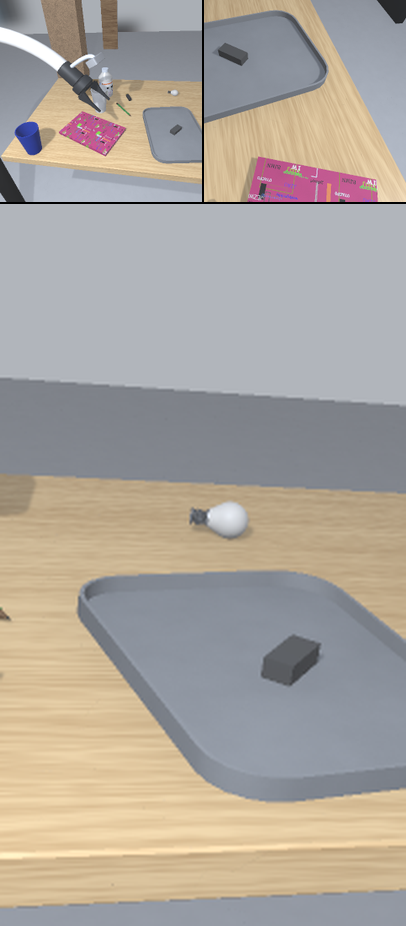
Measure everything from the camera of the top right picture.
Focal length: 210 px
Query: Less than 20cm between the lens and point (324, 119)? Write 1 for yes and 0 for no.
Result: 0
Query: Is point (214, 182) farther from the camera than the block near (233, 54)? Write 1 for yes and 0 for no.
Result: 0
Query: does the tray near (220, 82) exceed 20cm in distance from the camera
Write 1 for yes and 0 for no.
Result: 1
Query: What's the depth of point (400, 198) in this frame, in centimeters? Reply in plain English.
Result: Point (400, 198) has a depth from the camera of 26.7cm.
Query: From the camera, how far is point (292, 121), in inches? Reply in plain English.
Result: The estimated depth of point (292, 121) from the camera is 11.9in.
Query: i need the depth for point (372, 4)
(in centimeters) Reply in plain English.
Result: From where the picture was taken, point (372, 4) is about 226.6cm away.
